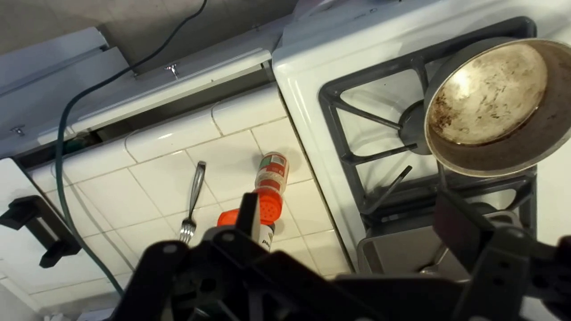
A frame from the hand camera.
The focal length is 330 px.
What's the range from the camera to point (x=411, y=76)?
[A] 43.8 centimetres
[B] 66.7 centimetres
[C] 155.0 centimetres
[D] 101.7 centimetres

A

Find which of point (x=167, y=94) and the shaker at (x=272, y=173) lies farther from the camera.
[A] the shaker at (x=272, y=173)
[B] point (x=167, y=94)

B

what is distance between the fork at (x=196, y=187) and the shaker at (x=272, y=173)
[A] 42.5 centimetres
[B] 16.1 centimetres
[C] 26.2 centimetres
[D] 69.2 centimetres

B

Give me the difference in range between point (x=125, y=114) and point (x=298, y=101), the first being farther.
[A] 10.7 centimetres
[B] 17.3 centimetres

A

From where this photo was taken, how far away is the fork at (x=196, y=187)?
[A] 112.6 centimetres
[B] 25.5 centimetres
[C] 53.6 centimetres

C

